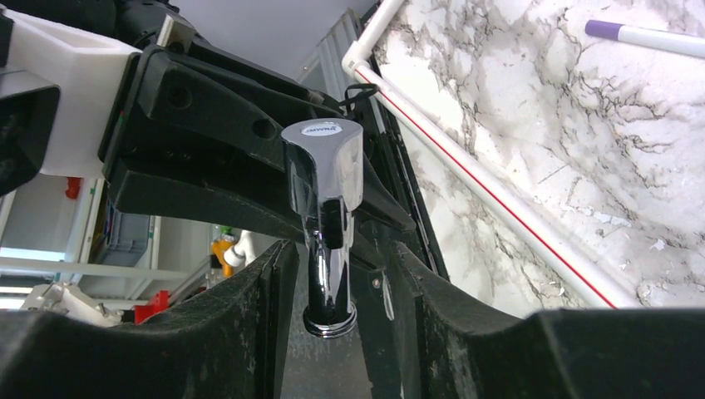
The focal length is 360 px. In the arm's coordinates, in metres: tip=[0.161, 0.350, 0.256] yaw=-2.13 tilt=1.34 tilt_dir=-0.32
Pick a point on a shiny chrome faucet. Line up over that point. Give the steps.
Shiny chrome faucet: pixel (324, 155)
Where the gripper would land: (341, 246)
Error right in the image ≈ 0.030 m (measured parallel to the ground, though from here the point appears left of the landing spot)
Error up in the image ≈ 0.018 m
Image right, in the arm's axes = (cos(yaw), sin(yaw)) = (cos(-2.13), sin(-2.13)) = (-0.531, -0.848)
Image up, in the arm's axes = (-sin(yaw), cos(yaw)) = (0.848, -0.531)
Move = error right × image right + error up × image up = 0.030 × (-0.531, -0.848) + 0.018 × (0.848, -0.531) = (-0.001, -0.035) m
Target = tip + move = (0.161, 0.350) + (-0.001, -0.035) = (0.160, 0.315) m
Distance to move = √((-0.001)² + (-0.035)²) = 0.035 m
Lined up before moving (within 0.02 m)? 0.035 ≥ 0.02, so no
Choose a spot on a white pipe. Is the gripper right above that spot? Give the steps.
White pipe: pixel (586, 278)
Where the gripper would land: (341, 246)
Error right in the image ≈ 0.036 m
Error up in the image ≈ 0.005 m (measured parallel to the ground, though from here the point appears below the landing spot)
Image right, in the arm's axes = (cos(yaw), sin(yaw)) = (cos(-2.13), sin(-2.13)) = (-0.531, -0.848)
Image up, in the arm's axes = (-sin(yaw), cos(yaw)) = (0.848, -0.531)
Move = error right × image right + error up × image up = 0.036 × (-0.531, -0.848) + 0.005 × (0.848, -0.531) = (-0.015, -0.033) m
Target = tip + move = (0.161, 0.350) + (-0.015, -0.033) = (0.146, 0.317) m
Distance to move = √((-0.015)² + (-0.033)²) = 0.036 m
Lined up (within 0.02 m)? 0.036 ≥ 0.02, so no
